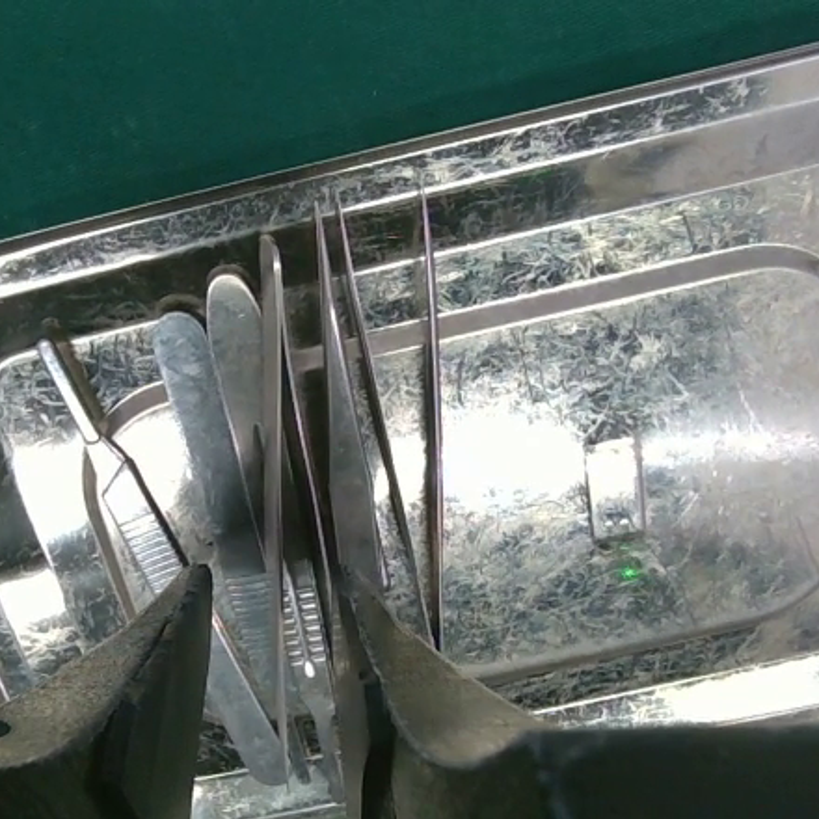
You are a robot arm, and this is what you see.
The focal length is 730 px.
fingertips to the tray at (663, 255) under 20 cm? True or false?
True.
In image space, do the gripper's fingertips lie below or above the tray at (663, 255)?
Below.
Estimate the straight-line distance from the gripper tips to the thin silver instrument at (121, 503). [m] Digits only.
0.04
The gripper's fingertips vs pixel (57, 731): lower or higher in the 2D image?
Higher.
